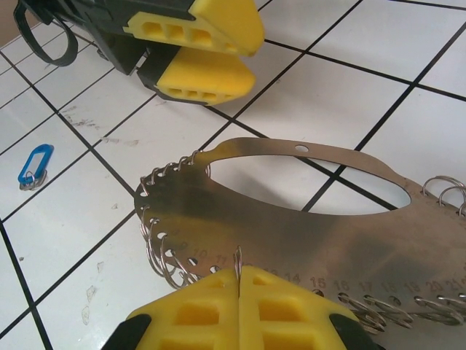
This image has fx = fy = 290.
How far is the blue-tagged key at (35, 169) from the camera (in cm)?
29.0
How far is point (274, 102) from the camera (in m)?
0.243
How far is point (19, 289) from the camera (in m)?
0.207
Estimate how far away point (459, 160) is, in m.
0.173
